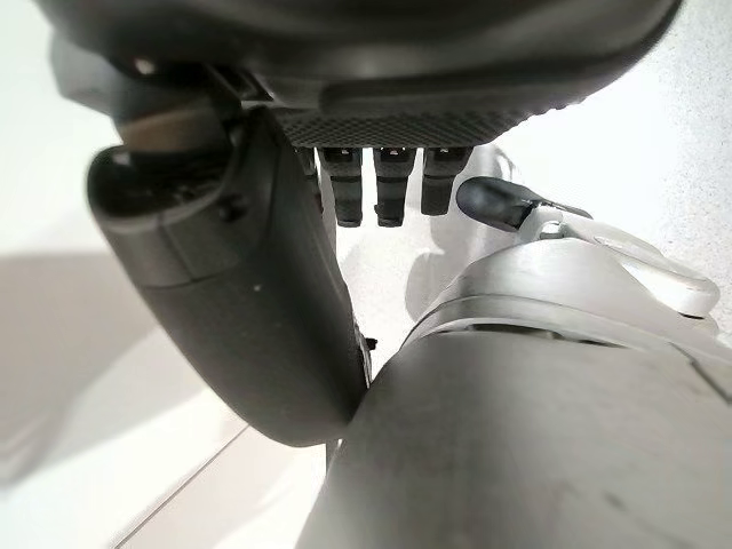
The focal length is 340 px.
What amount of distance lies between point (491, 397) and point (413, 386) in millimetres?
17

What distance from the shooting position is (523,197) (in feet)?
1.581

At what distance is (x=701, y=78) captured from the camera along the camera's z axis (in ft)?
1.625

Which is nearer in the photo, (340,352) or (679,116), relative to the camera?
(340,352)

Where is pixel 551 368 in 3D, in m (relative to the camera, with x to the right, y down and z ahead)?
(0.046, 0.020, 0.084)

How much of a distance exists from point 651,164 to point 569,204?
0.431ft

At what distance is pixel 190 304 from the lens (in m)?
0.054

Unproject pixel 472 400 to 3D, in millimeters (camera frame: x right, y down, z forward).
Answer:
(23, 24, 72)

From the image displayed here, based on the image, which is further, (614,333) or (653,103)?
(653,103)

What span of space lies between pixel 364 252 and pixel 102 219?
2.308ft

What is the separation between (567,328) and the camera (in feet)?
0.327

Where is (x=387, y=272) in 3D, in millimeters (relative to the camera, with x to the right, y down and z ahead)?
(48, -31, 755)

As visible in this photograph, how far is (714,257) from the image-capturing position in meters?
0.571

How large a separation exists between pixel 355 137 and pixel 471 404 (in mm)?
62

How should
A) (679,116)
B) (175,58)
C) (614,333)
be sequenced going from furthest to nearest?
(679,116) > (614,333) > (175,58)

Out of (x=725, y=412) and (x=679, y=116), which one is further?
(x=679, y=116)

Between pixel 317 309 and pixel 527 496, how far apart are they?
1.89 inches

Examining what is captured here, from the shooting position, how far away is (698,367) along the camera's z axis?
0.289ft

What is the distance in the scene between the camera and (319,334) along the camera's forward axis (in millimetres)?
66

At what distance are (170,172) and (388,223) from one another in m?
0.133

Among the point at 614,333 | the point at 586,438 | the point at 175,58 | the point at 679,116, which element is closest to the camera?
the point at 175,58

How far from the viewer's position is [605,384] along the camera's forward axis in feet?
0.266

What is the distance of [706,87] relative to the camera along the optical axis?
49.8cm
